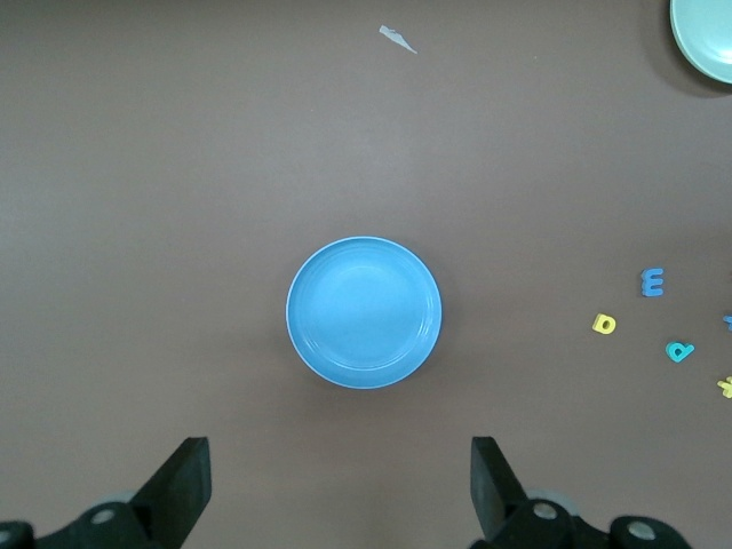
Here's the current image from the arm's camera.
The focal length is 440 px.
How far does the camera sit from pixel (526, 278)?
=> 58.3 centimetres.
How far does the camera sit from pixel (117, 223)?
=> 57.4 centimetres.
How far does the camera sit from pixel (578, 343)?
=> 59.4 centimetres.
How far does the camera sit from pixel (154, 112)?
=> 55.7 centimetres.
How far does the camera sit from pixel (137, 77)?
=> 55.2 centimetres.
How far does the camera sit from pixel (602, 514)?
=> 62.2 centimetres.
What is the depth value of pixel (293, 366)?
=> 59.7 centimetres.
